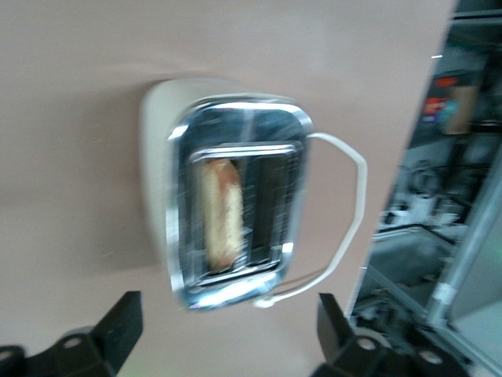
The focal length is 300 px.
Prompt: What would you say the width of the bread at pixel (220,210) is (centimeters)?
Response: 3.9 cm

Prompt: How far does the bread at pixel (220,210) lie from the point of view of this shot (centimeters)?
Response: 30.1 cm

